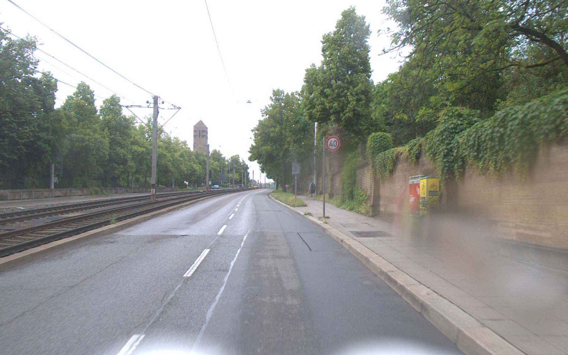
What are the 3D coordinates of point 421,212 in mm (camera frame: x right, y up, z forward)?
(3647, -898, 13140)

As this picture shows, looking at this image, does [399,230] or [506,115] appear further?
[399,230]

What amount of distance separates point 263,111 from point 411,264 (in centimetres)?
7264

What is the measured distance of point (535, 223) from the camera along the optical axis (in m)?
8.03

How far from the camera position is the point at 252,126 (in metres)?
80.0

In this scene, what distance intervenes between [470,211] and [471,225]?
0.28m

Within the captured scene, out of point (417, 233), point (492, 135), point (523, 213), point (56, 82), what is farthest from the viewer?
point (56, 82)

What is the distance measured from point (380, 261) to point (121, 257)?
500 cm

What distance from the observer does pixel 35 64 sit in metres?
39.1

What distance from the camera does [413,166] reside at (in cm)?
1521

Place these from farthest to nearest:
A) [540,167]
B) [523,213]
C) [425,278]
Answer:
[523,213] → [540,167] → [425,278]

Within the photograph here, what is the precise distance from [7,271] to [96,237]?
15.2 ft

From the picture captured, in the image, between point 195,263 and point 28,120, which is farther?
point 28,120

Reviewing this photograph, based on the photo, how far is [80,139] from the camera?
2215 inches

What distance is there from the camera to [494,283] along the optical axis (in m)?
6.54

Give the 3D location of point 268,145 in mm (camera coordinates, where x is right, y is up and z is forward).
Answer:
(-2400, 4901, 78635)

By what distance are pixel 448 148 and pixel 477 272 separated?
14.9ft

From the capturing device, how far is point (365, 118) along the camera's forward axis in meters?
42.9

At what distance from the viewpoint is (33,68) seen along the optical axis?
38790 millimetres

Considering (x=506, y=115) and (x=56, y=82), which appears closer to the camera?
(x=506, y=115)

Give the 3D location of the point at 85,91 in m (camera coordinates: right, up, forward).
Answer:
(-23.71, 9.80, 59.27)

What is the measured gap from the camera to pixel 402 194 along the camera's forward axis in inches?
662

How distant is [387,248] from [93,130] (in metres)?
54.5
